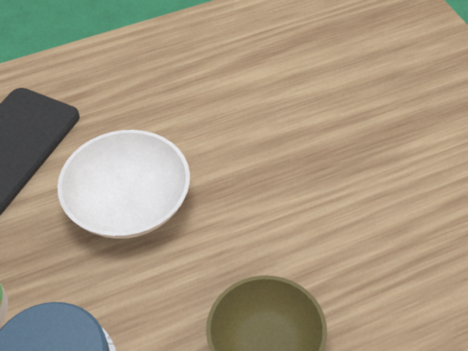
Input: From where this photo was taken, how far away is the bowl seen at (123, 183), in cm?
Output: roughly 59.7 cm
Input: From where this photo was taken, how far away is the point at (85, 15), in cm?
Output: roughly 167.8 cm
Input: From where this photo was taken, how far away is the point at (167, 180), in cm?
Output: roughly 59.3 cm
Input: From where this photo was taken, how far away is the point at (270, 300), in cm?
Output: roughly 52.5 cm
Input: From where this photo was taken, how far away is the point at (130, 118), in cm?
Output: roughly 64.6 cm
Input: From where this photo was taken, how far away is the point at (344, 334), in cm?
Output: roughly 51.9 cm
